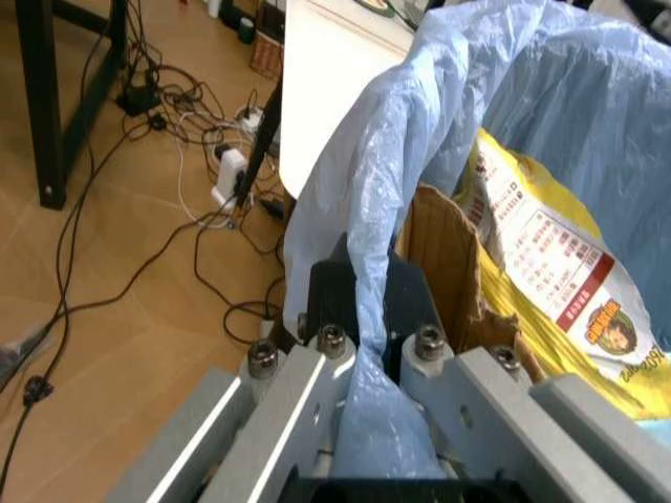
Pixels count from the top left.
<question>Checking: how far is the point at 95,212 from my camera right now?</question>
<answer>approximately 109.8 cm</answer>
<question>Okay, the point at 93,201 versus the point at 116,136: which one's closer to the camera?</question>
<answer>the point at 93,201</answer>
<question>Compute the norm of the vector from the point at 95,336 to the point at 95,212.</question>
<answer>approximately 35.8 cm</answer>
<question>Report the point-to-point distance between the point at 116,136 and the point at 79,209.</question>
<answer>approximately 32.5 cm</answer>
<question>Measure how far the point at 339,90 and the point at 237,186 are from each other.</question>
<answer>approximately 95.8 cm</answer>
